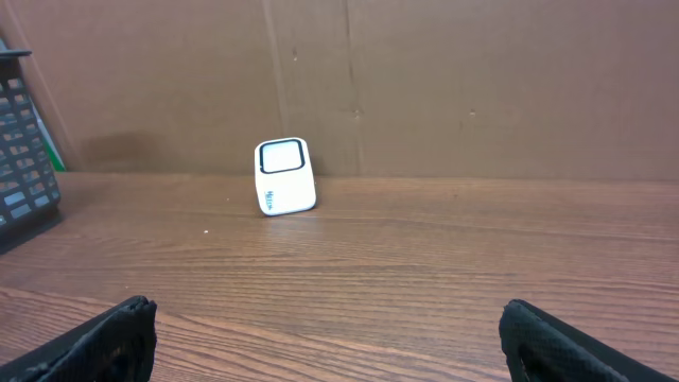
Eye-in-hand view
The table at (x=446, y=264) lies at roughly 15.6 inches from the camera.
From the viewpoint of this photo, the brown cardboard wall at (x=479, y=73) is 20.8 inches away.
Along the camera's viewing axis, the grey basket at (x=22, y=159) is 21.0 inches out.
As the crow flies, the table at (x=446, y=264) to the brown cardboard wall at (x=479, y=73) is 12.3 inches.
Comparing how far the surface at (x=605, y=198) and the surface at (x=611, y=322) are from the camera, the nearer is the surface at (x=611, y=322).
